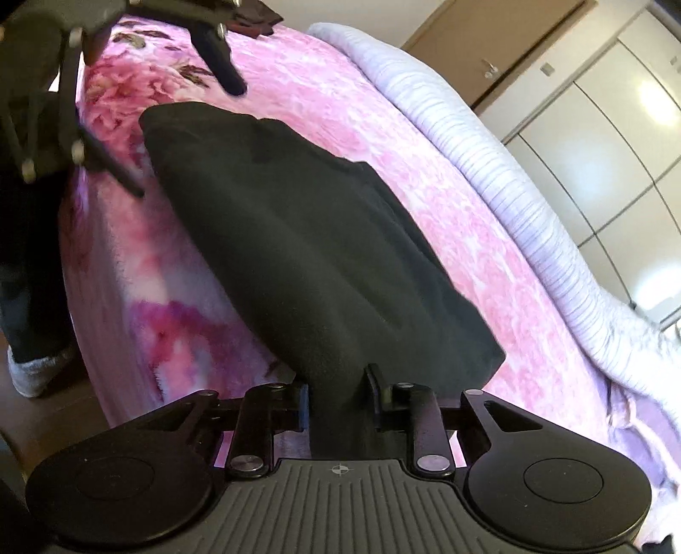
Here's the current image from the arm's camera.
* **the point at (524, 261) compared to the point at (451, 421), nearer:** The point at (451, 421)
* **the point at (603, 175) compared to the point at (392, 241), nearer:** The point at (392, 241)
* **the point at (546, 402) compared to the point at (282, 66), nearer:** The point at (546, 402)
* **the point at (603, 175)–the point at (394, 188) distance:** 1872 mm
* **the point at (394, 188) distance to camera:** 456 mm
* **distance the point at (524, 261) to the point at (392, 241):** 637 mm
